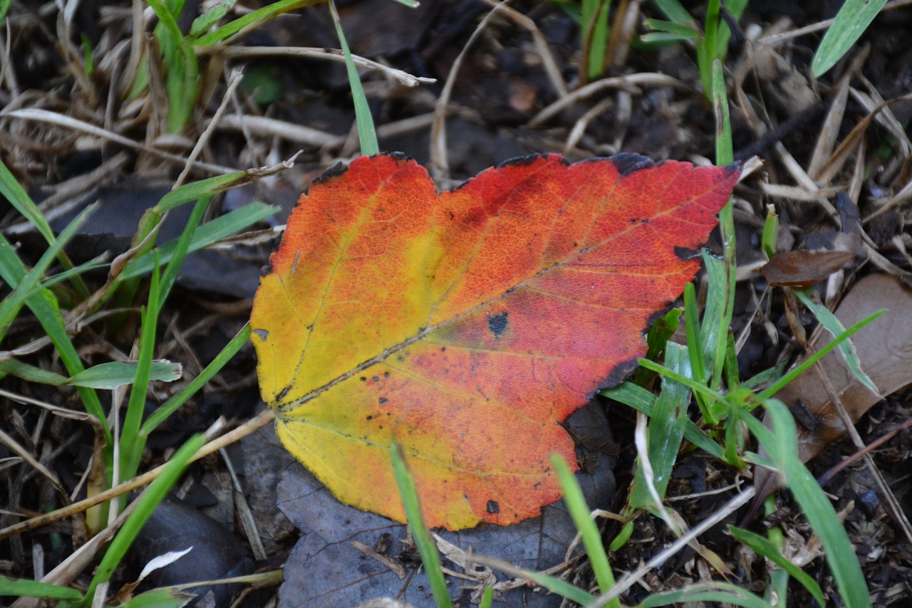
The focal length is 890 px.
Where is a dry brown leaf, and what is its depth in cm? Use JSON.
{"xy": [804, 267], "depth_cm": 13.6}
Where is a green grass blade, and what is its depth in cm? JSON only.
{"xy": [140, 386], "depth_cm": 12.3}
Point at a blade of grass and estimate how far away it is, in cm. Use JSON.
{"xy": [722, 226], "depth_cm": 13.5}
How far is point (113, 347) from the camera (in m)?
0.145
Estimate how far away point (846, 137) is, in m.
0.154
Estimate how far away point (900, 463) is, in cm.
13.4
